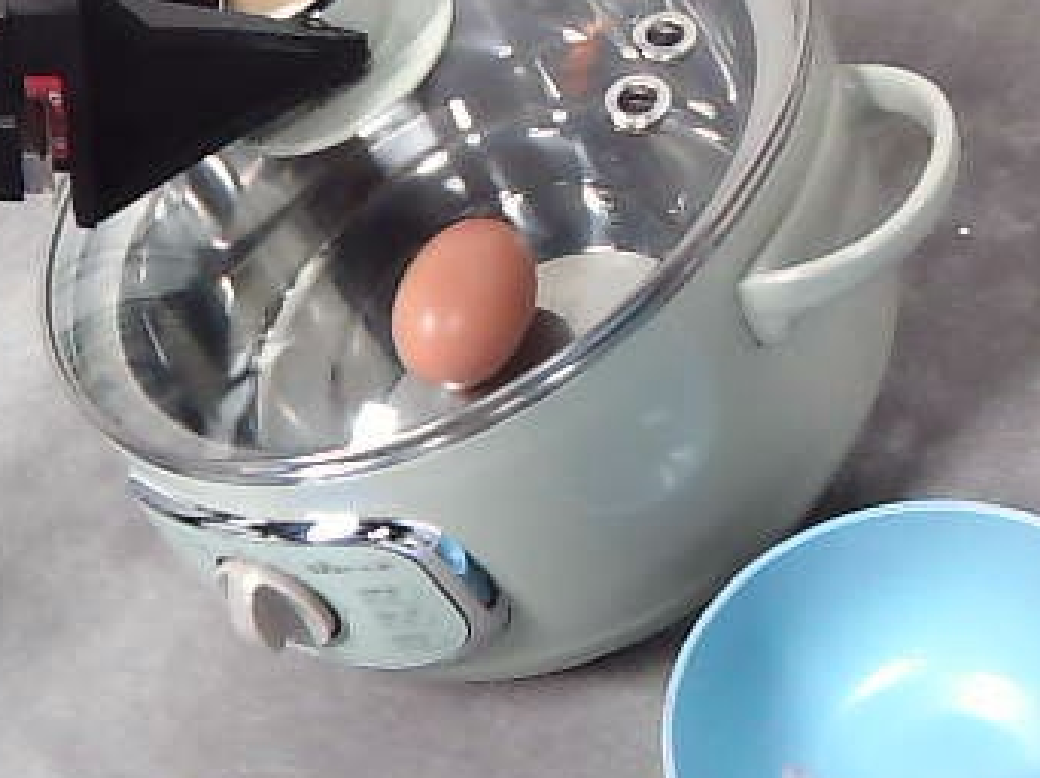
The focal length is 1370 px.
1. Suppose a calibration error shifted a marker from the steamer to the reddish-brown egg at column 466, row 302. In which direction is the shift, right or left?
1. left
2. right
1
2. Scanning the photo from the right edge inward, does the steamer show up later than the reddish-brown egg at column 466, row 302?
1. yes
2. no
2
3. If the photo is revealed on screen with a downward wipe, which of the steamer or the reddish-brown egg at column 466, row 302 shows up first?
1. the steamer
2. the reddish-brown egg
2
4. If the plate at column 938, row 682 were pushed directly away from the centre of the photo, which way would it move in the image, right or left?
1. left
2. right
2
